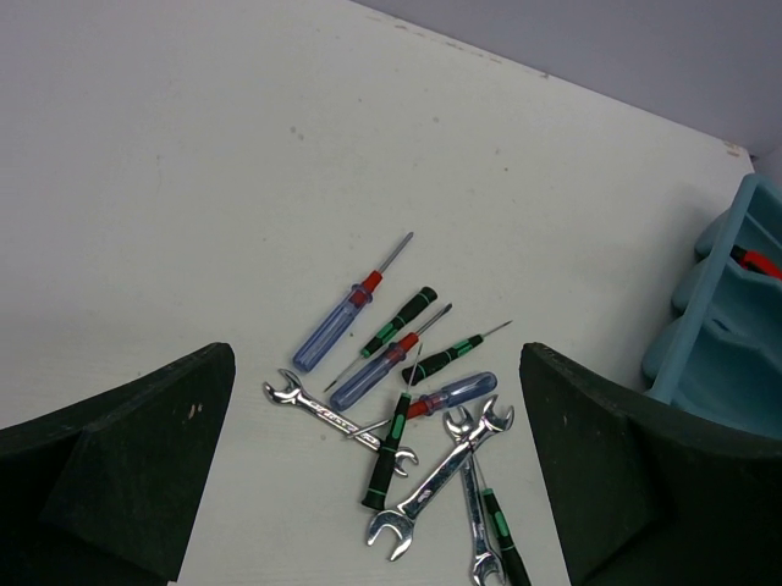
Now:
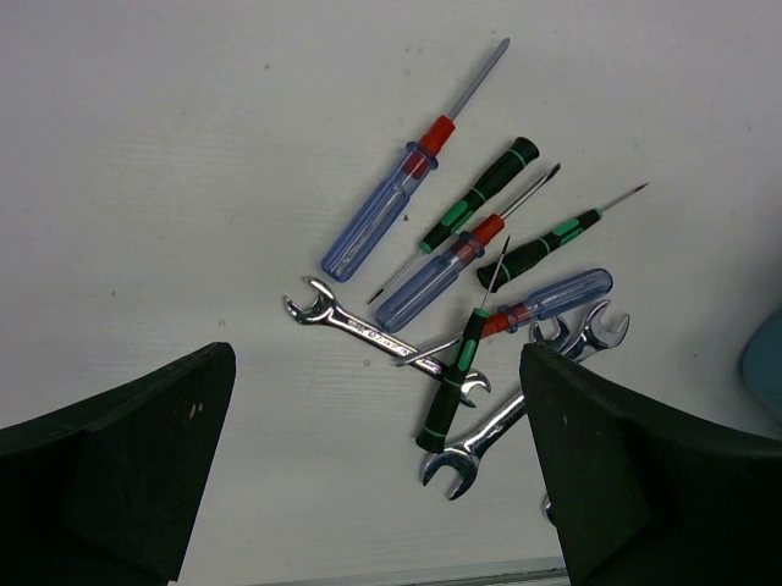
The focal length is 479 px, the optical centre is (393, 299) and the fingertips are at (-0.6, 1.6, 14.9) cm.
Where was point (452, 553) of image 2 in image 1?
out of view
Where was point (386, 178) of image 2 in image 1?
[338, 305]
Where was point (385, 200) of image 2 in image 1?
[338, 318]
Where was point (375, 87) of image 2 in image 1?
[331, 254]
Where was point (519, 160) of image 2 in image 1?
[425, 300]
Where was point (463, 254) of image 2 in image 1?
[392, 357]
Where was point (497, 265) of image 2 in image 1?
[415, 365]
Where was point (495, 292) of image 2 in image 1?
[415, 385]
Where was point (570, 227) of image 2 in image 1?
[463, 344]
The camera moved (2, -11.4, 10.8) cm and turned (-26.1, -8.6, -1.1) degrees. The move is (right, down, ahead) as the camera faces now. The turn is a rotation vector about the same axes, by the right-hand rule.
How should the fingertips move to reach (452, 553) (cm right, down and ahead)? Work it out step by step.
Match in image 1: out of view, so can't triangulate
Depth by eye ≈ 33.0 cm
Right of the camera ≈ 4.1 cm
Down from the camera ≈ 17.7 cm
From the fingertips = (right, down, depth) - fingertips = (4.1, 17.7, 33.0) - (-0.6, 1.6, 14.9) = (4.7, 16.1, 18.1) cm
Would closing now pinch that exact spot? no
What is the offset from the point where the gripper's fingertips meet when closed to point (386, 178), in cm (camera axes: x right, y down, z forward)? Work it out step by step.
Match in image 1: (338, 305)
Lens distortion: small
Without the rotation = (338, 305) rotated by (26.1, 8.6, 1.1) degrees = (412, 72)
Disparity in y = 72 - 178 = -106 px
Pixels from centre = 72 - 299 = -227 px
Depth = (focal length × move down - pixels from centre × move ahead) / disparity = (479 × (-11.4) - (-227) × 10.8) / (-106) = (-5460.6 - (-2451.6)) / (-106) = -3009 / (-106) = 28.4 cm
Right of the camera = (x - centre x) × depth / focal length = (386 - 393) × 28.4 / 479 = -0.4 cm
Down from the camera = (y - centre y) × depth / focal length = (178 - 299) × 28.4 / 479 = -7.2 cm
From the fingertips = (right, down, depth) - fingertips = (-0.4, -7.2, 28.4) - (-0.6, 1.6, 14.9) = (0.2, -8.8, 13.5) cm
Would closing now pinch that exact spot? no
